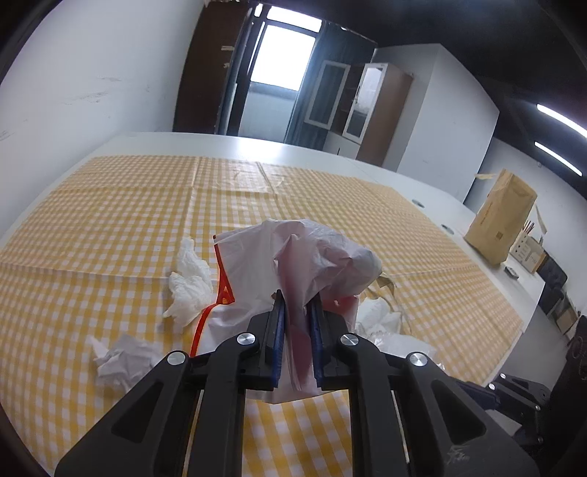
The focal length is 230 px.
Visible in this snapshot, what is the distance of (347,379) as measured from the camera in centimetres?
6.4

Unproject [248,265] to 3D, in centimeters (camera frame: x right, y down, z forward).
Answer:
(-2.8, 1.3, 13.0)

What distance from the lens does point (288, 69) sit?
2.739 m

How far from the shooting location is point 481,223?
2.069 ft

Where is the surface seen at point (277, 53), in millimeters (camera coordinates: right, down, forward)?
(-292, -2881, 2506)

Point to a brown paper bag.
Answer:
(503, 219)

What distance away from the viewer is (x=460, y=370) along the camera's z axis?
9.22 inches

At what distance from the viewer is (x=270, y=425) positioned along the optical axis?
15.2 centimetres

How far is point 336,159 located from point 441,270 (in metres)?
0.798

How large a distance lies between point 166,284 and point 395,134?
280.2 cm

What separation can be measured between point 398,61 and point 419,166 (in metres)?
1.508

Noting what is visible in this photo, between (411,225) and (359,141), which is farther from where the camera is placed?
(359,141)

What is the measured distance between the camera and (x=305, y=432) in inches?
5.96

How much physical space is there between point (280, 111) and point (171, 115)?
6.631ft

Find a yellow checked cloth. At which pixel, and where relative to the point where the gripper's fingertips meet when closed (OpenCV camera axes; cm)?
(110,227), offset (-30.9, -6.2, 15.1)

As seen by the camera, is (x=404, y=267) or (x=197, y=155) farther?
(x=197, y=155)

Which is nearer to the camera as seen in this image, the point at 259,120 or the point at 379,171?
the point at 379,171

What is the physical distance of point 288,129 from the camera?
3.114 meters

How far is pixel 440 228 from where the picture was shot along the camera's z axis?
28.10 inches
